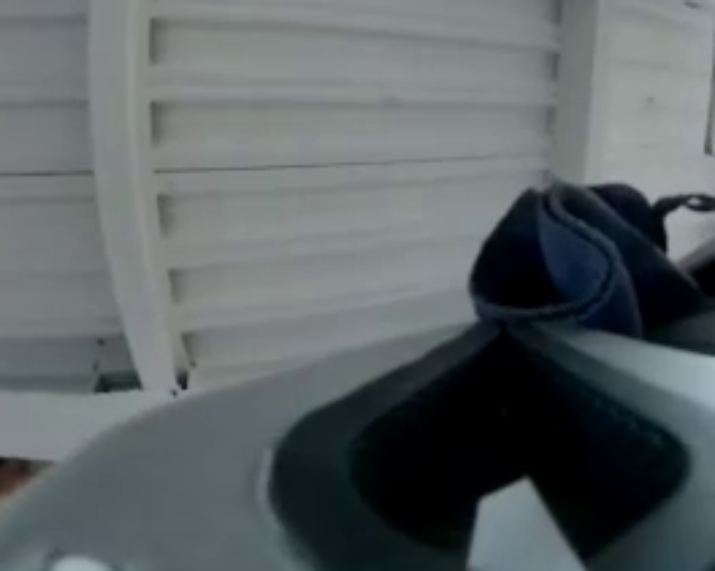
In camera coordinates, the surface at 337,133 has a depth of 1.13m.
The surface at 486,101 is at a depth of 1.18m.
The distance between the lens and the surface at 274,304 is 1.35m.
Between the surface at 410,293 and the cloth at 559,250, the one that comes first in depth is the cloth at 559,250.
Measured from the camera, the surface at 702,90 is 1.38m away.
Looking through the camera, the surface at 274,112 is about 1.07m away.
From the cloth at 559,250 to the surface at 410,293 it is 1.36m.
